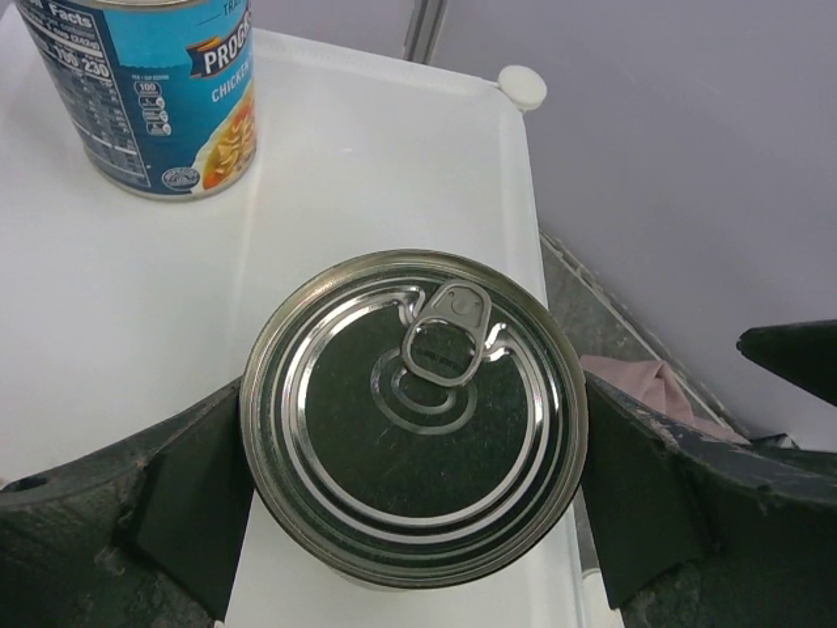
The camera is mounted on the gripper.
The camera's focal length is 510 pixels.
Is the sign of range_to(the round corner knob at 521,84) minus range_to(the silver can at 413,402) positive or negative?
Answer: positive
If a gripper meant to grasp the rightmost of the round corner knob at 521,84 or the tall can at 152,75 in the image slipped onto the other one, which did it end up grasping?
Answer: the tall can
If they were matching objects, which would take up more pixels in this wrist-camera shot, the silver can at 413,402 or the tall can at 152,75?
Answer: the silver can
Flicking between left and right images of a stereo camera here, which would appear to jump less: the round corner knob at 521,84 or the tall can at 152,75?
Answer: the round corner knob
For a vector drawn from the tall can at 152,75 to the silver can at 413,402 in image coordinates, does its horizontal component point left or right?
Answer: right
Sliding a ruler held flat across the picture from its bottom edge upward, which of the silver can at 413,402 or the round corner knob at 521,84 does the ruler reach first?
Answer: the silver can
